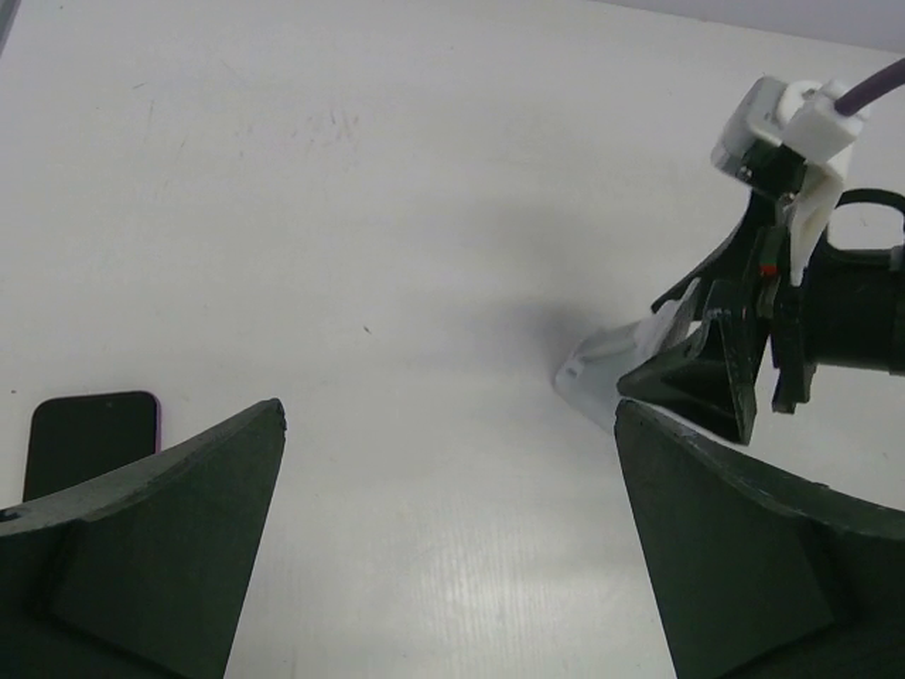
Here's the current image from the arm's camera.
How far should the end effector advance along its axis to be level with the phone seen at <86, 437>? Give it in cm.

8.5 cm

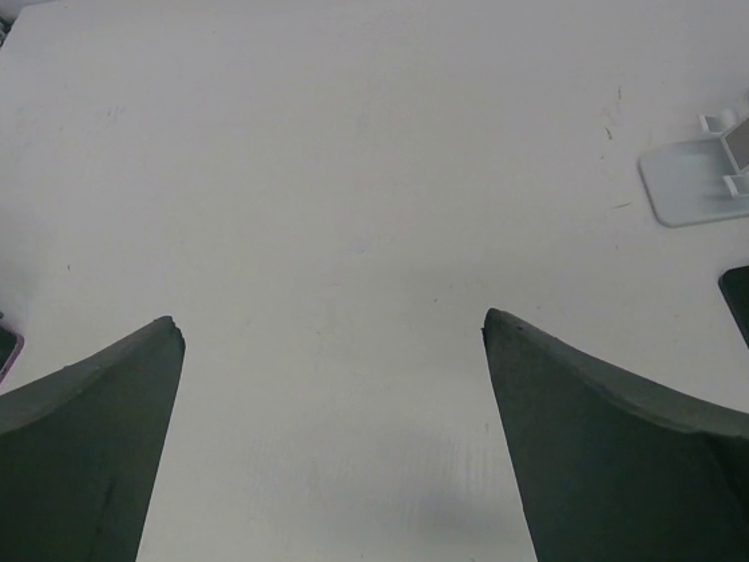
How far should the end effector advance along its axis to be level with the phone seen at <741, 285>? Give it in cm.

13.0 cm

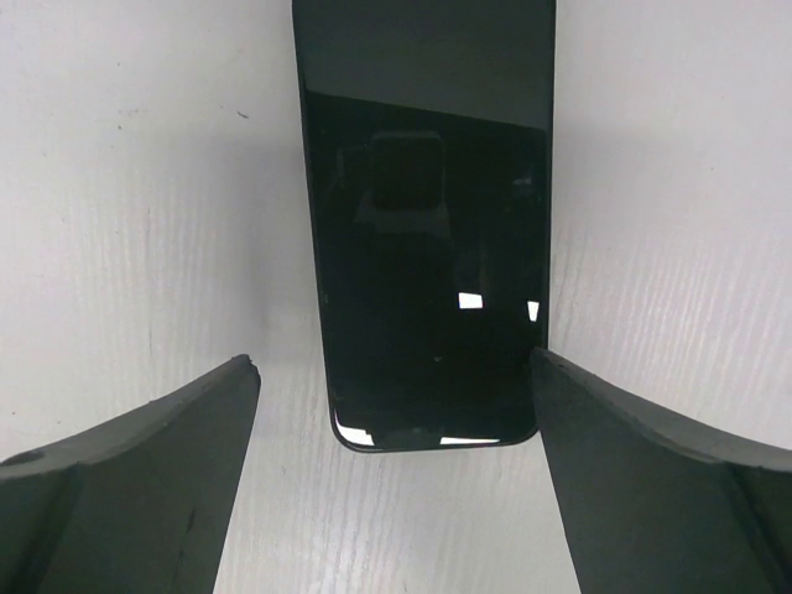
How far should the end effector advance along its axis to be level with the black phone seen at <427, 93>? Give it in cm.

5.4 cm

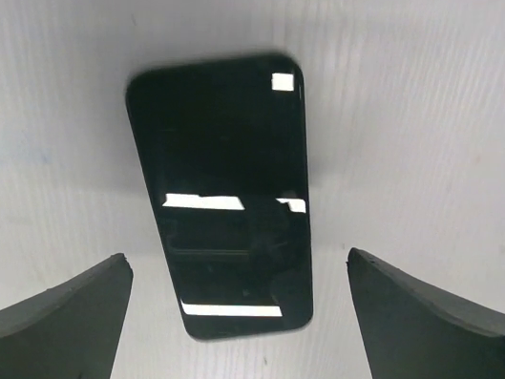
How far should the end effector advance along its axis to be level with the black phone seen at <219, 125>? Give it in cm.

4.4 cm

